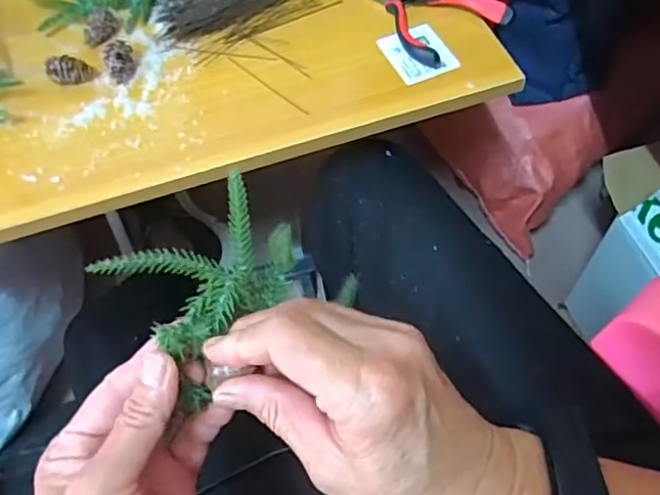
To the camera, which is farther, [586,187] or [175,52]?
[586,187]

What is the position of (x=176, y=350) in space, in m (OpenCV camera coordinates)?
(-0.066, 0.044, 0.259)

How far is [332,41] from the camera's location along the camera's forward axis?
1.661 ft

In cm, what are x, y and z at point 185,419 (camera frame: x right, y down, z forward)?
(-7.0, 8.4, 29.2)

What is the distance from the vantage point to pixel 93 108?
0.480 metres

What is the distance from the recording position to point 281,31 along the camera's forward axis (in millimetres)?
513

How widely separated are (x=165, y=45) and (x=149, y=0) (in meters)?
0.062

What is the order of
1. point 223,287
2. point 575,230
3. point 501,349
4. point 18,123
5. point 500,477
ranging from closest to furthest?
1. point 500,477
2. point 223,287
3. point 501,349
4. point 18,123
5. point 575,230

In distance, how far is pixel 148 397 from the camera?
0.252 meters

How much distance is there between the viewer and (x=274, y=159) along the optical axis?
45.9 centimetres

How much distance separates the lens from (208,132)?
0.463 metres

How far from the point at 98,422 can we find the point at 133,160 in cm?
24.3

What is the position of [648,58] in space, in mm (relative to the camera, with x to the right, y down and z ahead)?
(530, -314, 985)

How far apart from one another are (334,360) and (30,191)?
330 mm

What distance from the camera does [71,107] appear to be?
48.4 cm

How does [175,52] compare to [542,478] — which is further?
[175,52]

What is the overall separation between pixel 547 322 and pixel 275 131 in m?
0.253

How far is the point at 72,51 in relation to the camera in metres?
0.518

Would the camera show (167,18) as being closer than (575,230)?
Yes

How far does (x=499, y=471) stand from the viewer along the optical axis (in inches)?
9.28

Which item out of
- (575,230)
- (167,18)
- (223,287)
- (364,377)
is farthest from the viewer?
(575,230)

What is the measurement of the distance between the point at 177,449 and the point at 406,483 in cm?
12.4

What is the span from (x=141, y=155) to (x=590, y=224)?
0.767 metres
